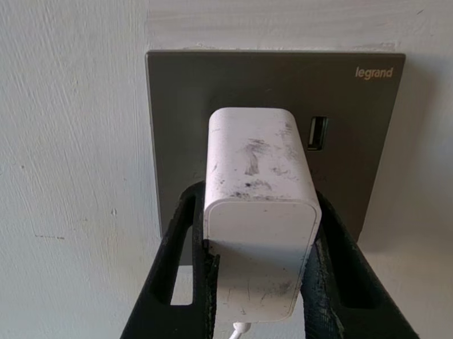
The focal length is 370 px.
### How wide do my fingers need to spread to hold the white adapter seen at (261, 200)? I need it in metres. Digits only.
0.029

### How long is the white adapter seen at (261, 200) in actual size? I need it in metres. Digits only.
0.068

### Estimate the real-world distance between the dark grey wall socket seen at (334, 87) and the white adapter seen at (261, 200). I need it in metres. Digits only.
0.060

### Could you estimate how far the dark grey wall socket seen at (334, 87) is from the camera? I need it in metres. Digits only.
0.125

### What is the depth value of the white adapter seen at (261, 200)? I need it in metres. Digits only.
0.090

